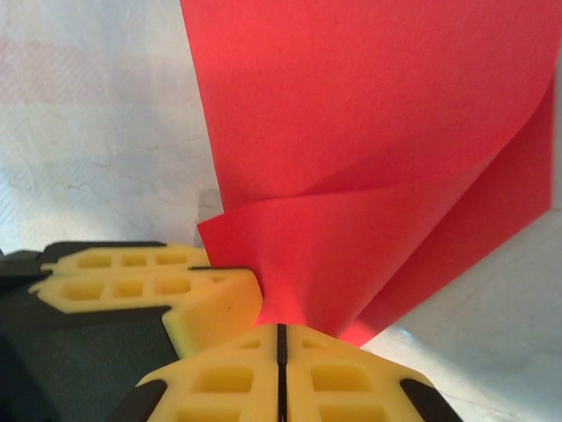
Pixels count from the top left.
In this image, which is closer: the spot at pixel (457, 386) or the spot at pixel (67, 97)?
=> The spot at pixel (457, 386)
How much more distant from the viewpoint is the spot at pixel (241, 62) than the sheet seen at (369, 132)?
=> 0.020 meters
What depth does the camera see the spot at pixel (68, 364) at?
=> 0.078 meters
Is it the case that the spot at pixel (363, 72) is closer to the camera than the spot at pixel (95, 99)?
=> Yep
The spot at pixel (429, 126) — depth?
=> 0.078 meters
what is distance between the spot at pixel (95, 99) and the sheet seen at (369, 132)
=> 0.140 meters
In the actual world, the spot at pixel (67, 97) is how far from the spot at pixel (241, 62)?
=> 0.127 meters
